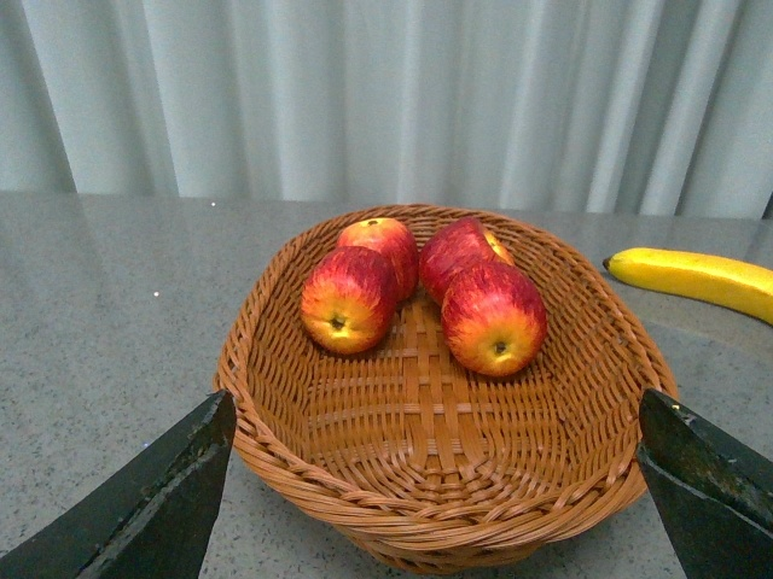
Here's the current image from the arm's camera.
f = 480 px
| the red apple near (x=388, y=235) horizontal offset from tool tip | left 0.007 metres |
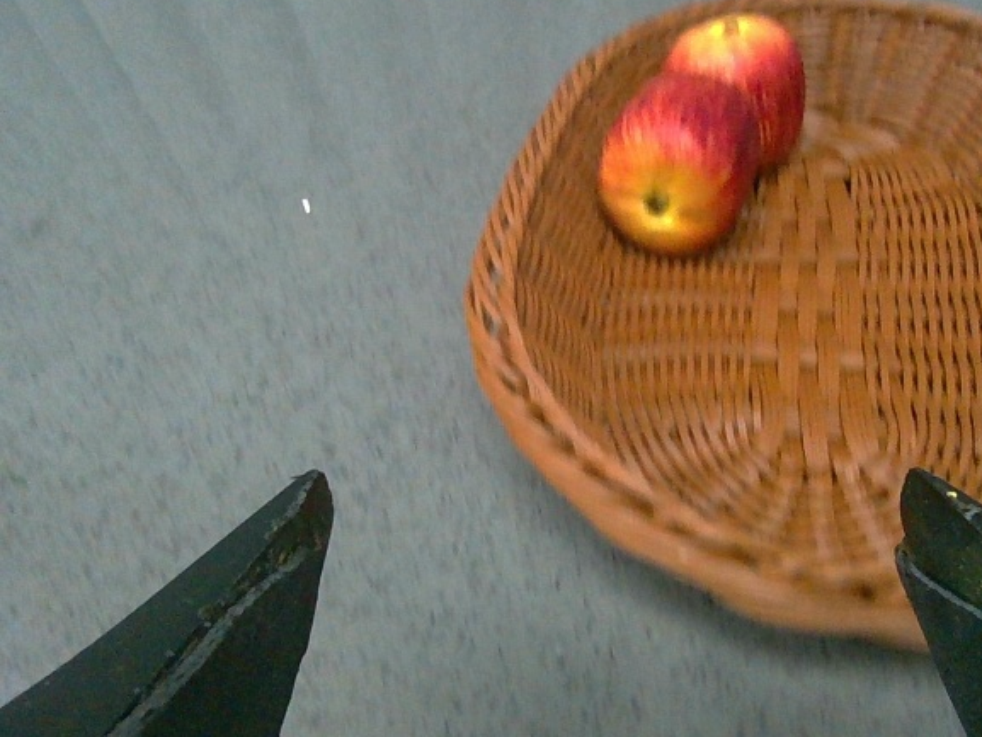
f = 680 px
| the wicker basket near (x=732, y=405) horizontal offset from tool tip | right 0.058 metres |
